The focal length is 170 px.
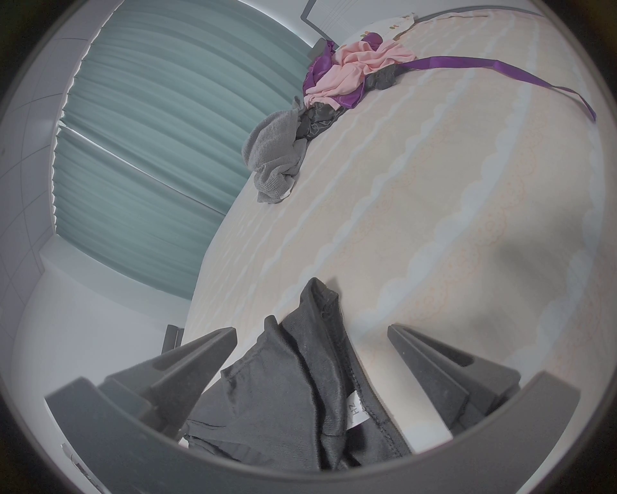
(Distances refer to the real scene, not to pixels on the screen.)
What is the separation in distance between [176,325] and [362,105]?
2805 millimetres

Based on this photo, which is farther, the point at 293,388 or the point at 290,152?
the point at 290,152

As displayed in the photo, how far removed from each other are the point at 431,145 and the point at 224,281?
478mm

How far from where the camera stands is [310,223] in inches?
8.01

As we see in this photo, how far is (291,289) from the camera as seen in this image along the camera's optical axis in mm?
177

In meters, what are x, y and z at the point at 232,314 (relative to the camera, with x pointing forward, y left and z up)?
(0.279, 0.139, -0.124)

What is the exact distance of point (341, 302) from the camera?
0.405ft

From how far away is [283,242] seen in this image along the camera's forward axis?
0.774ft

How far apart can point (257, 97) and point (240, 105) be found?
153mm

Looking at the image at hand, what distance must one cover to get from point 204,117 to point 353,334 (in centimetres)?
168.4

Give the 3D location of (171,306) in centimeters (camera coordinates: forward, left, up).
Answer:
(189.1, 196.5, -85.4)

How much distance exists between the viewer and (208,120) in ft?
3.389

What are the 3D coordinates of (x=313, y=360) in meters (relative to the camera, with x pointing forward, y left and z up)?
(0.107, -0.004, -0.082)

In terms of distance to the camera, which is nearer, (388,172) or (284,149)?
(388,172)

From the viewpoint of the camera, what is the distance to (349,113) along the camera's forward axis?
0.269m

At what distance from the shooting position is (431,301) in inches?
3.03

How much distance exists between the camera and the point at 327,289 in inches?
5.10

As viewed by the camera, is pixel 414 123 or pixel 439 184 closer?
pixel 439 184

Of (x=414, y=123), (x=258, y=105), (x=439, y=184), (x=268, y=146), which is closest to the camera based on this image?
(x=439, y=184)

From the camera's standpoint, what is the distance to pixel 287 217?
0.263 metres

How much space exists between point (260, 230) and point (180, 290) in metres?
2.563

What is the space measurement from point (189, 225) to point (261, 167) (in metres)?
1.744

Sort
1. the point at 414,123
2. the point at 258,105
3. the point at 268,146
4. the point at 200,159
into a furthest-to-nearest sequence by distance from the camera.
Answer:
the point at 200,159 > the point at 258,105 > the point at 268,146 > the point at 414,123
